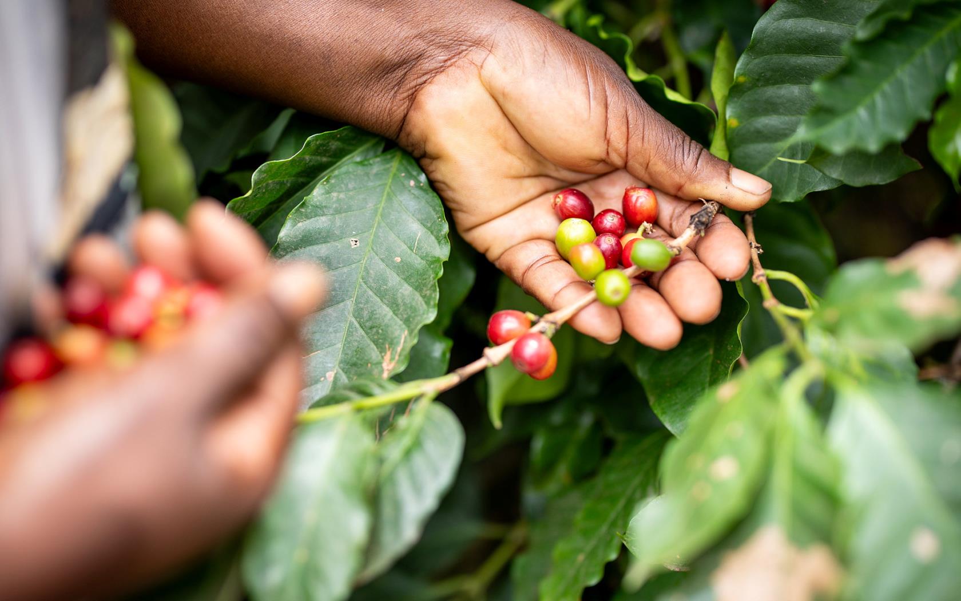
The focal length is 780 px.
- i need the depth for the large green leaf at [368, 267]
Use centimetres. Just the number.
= 30.8
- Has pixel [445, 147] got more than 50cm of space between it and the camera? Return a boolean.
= False
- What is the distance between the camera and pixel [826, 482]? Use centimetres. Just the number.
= 20.6
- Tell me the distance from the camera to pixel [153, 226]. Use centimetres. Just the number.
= 20.7
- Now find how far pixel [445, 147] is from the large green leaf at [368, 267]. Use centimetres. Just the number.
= 7.2
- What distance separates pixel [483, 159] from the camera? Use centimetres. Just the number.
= 34.8
